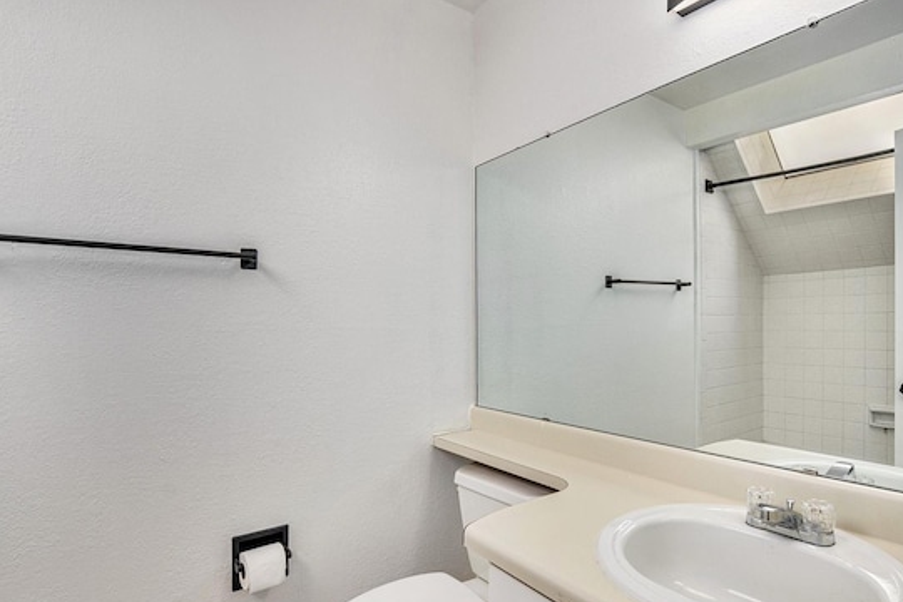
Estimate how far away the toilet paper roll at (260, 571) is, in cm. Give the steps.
Endpoints: (263, 545), (263, 591)
Physical size ≈ 12.2 cm
Size in pixels = 591 − 545 = 46 px
Focal length ≈ 500 px
Distance = focal length × physical size ÷ size in pixels = 500 × 12.2 ÷ 46 = 132.6 cm
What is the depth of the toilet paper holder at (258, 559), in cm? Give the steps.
Endpoints: (261, 529), (261, 592)
Physical size ≈ 17.7 cm
Size in pixels = 592 − 529 = 63 px
Distance = focal length × physical size ÷ size in pixels = 500 × 17.7 ÷ 63 = 140.5 cm
